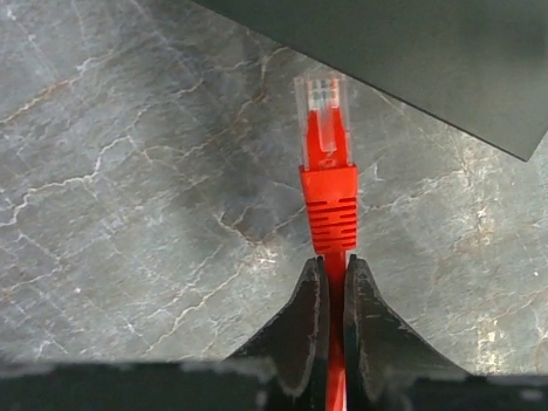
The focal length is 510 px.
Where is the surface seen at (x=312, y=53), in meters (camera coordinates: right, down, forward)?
(0.009, -0.034, 0.113)

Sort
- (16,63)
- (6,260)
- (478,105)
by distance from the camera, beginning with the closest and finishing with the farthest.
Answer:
(478,105), (16,63), (6,260)

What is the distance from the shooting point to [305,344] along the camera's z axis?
8.4cm

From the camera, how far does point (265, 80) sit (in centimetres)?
14.0

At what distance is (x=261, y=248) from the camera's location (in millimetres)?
161

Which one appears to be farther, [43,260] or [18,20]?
[43,260]

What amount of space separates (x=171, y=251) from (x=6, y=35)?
0.231 feet

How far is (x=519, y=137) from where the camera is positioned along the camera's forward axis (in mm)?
121

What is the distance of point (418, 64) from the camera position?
0.114 metres

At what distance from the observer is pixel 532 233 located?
16.0 cm

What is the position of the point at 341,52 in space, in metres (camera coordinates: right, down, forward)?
(0.015, -0.034, 0.112)

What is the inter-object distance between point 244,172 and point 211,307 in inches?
1.88

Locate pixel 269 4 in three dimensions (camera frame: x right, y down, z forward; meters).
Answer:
(-0.001, -0.043, 0.109)

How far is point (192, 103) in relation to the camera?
0.142m

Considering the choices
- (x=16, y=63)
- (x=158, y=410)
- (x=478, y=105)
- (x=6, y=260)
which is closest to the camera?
(x=158, y=410)

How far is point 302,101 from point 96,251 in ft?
0.270

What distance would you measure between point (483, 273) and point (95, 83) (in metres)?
0.132

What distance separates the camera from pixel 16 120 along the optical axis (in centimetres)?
14.4

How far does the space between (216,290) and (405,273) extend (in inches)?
2.45

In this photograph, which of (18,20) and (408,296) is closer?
(18,20)

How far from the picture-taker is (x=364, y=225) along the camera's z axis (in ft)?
0.518

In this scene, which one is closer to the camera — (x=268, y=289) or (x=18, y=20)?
(x=18, y=20)
